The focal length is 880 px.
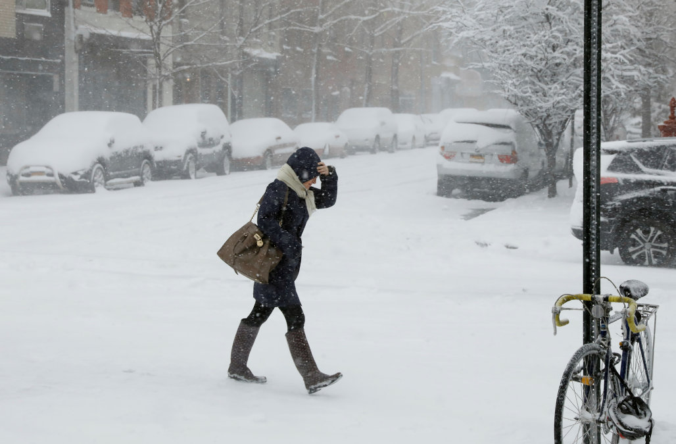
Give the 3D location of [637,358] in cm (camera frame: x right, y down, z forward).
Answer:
(150, 68, 441)

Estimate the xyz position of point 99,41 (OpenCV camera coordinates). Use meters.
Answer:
(-8.58, -6.51, 31.72)

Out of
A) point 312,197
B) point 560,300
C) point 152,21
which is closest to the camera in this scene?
point 560,300

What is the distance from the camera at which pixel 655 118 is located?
28.4 metres

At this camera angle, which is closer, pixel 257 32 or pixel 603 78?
pixel 603 78

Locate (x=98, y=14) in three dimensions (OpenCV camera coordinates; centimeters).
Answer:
(-872, -756, 3216)

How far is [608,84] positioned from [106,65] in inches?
827

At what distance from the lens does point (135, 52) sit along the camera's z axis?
3288cm

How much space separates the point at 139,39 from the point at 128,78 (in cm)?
172

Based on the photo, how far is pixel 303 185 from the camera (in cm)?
556

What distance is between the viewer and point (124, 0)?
33.2 meters

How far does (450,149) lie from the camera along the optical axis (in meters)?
17.9

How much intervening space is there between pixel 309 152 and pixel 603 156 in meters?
6.41

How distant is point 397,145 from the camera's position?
1502 inches

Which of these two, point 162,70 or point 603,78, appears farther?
point 162,70

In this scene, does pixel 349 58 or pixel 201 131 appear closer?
pixel 201 131

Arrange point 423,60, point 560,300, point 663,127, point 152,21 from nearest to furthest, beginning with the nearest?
point 560,300 < point 663,127 < point 152,21 < point 423,60

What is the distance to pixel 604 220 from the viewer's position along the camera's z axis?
10.9m

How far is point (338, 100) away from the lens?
50375 millimetres

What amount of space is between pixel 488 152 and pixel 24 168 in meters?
9.58

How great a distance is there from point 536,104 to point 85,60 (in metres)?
19.8

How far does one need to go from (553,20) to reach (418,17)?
36.2 meters

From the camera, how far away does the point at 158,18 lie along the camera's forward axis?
101ft
